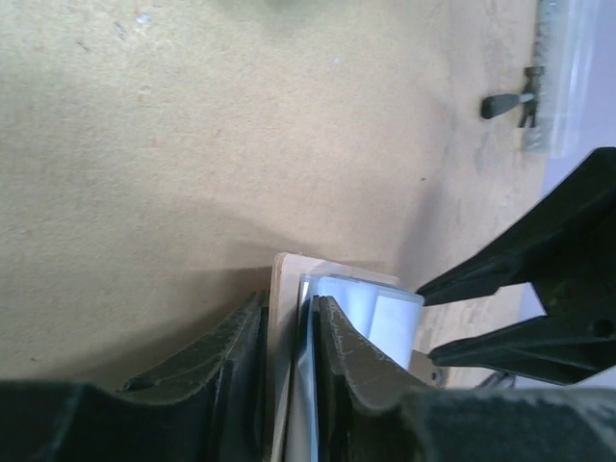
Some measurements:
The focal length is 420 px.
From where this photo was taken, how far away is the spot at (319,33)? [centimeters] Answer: ~17.3cm
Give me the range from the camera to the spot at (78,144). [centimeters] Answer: ~10.6cm
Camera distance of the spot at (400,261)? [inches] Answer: ~10.6in
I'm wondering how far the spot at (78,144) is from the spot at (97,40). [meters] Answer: ~0.027m
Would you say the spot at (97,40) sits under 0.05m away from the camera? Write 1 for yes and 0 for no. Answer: 0
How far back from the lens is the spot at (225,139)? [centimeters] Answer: ~14.3cm
